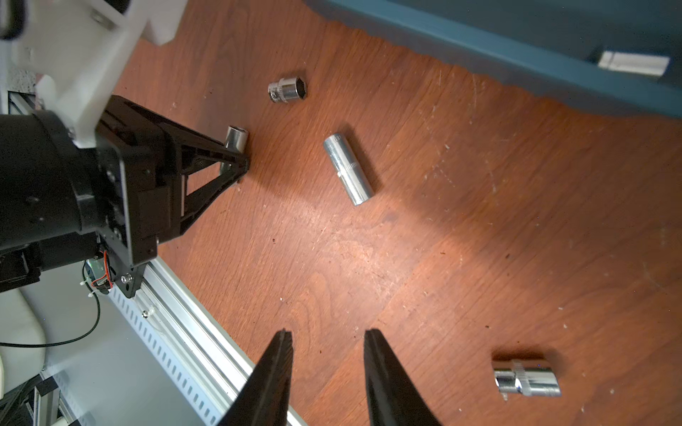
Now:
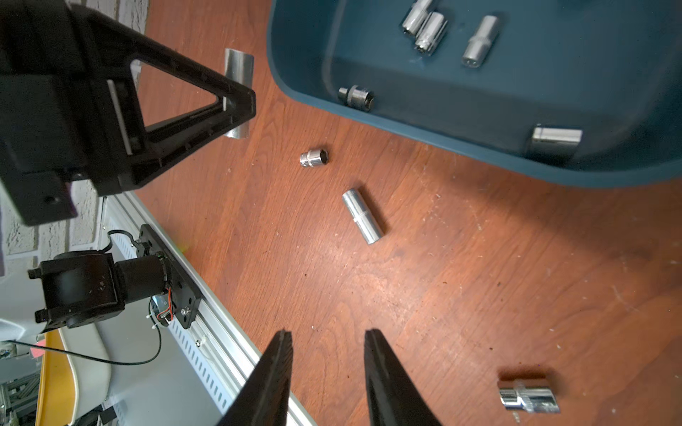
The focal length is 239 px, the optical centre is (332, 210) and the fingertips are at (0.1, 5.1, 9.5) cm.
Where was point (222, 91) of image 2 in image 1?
out of view
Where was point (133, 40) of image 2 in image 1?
out of view
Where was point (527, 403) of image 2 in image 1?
[526, 386]
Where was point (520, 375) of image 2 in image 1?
[516, 354]
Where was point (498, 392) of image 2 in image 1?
[492, 372]
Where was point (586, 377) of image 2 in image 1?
[589, 358]
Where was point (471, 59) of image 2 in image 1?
out of view
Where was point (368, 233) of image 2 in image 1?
[355, 191]
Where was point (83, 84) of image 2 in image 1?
out of view
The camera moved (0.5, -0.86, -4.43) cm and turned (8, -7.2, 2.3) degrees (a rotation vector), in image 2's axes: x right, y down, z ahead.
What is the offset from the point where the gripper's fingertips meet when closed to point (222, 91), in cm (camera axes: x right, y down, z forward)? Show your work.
Same point in image 1: out of view, so can't triangulate
Depth ≈ 13.5 cm
Right of the camera ≈ -6.2 cm
Down from the camera ≈ -6.3 cm
From the fingertips = (right, down, depth) − fingertips = (-6.2, -6.3, 13.5) − (0.1, 5.1, 9.5) = (-6.3, -11.4, 4.0) cm
Is that point where the fingertips would close? no
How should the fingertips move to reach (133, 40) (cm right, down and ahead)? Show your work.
Same point in image 1: out of view, so can't triangulate
Depth ≈ 10.2 cm
Right of the camera ≈ -8.5 cm
Down from the camera ≈ -6.8 cm
From the fingertips = (right, down, depth) − fingertips = (-8.5, -6.8, 10.2) − (0.1, 5.1, 9.5) = (-8.6, -11.9, 0.7) cm
Is that point where the fingertips would close? no
